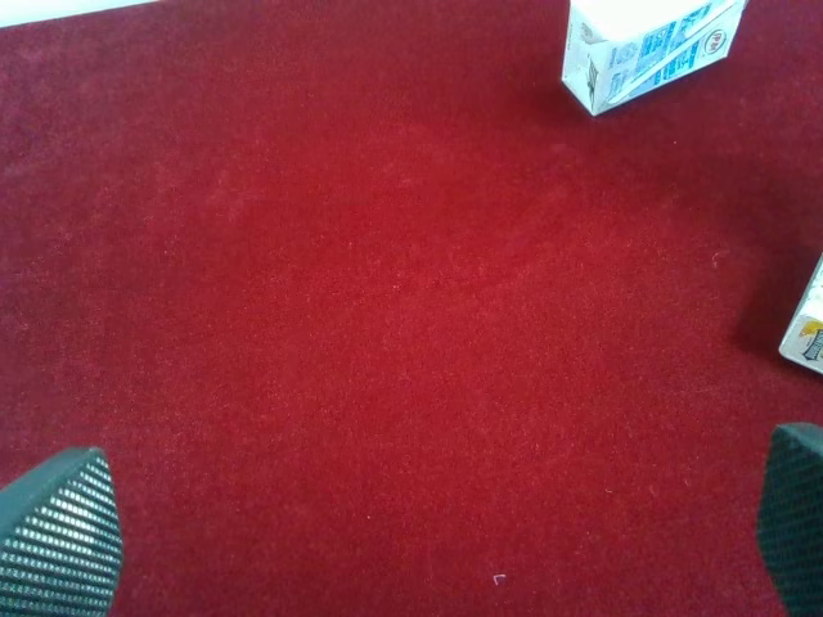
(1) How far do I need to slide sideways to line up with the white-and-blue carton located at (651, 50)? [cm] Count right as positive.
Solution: +14.7
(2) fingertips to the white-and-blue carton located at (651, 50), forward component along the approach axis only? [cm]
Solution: 41.2
